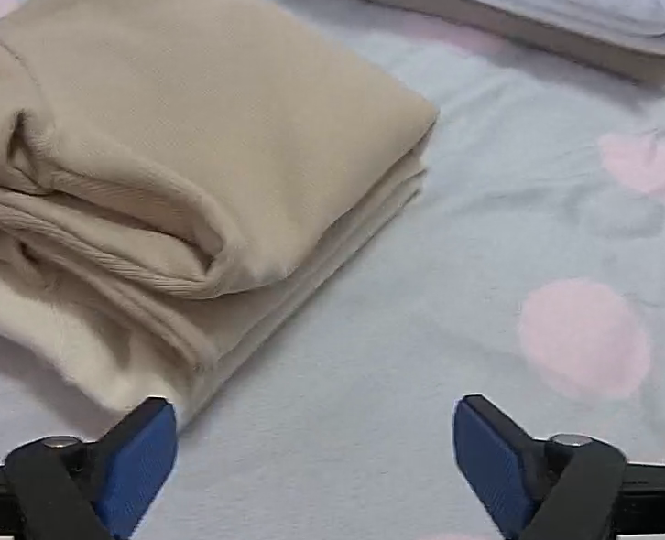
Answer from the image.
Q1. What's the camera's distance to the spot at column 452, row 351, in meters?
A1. 0.30

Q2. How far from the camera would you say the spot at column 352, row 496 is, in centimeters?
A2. 26

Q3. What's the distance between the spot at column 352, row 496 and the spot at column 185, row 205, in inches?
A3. 5

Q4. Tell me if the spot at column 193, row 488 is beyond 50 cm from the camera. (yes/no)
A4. No

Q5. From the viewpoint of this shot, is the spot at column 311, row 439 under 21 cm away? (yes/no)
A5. No

